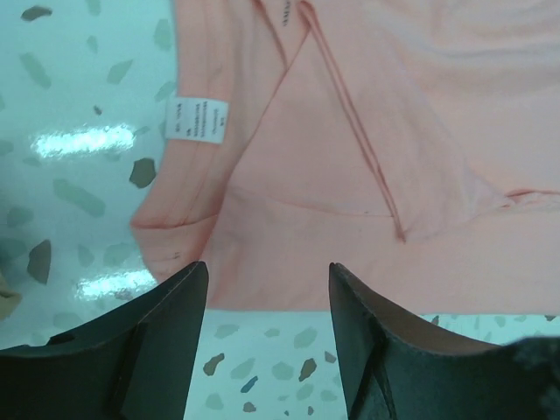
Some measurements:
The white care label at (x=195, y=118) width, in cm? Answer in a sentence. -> The span of the white care label at (x=195, y=118) from edge to edge is 3.5 centimetres.
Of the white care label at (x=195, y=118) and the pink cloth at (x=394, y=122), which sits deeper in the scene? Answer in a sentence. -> In this photo, of the white care label at (x=195, y=118) and the pink cloth at (x=394, y=122), the more distant one is the pink cloth.
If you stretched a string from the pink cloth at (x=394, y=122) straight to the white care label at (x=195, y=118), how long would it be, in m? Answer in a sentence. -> Taking depth into account, the pink cloth at (x=394, y=122) and the white care label at (x=195, y=118) are 0.136 metres apart.
